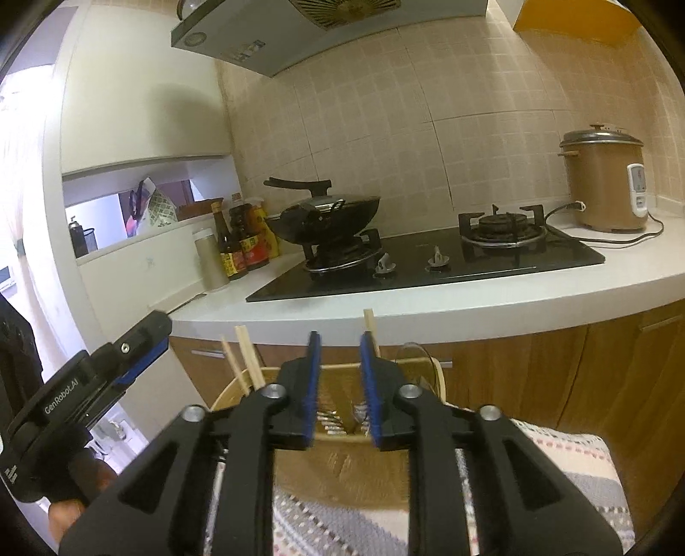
Question: Camera distance of the spot at x=242, y=284? (Unit: cm) Digits only.
Answer: 75.7

Question: What's the camera's distance to the spot at x=325, y=222? (Unit: cm) Digits only.
Answer: 55.2

Question: Does the black gas hob at x=428, y=265 lie beyond 37 cm of the camera? (yes/no)
Answer: yes

Question: For this image, determine the depth of the black wok at x=329, y=218. (Unit: cm) Digits only.
Answer: 54.6

Question: the depth at the white counter at x=428, y=306? (Unit: cm) Digits only.
Answer: 34.0

Question: Find the distance between the spot at x=429, y=246 and the camera. (Unit: cm) Digits only.
Answer: 59.8

Question: Depth of the spot at x=221, y=280 from the viewer? (Unit: cm) Digits only.
Answer: 76.3

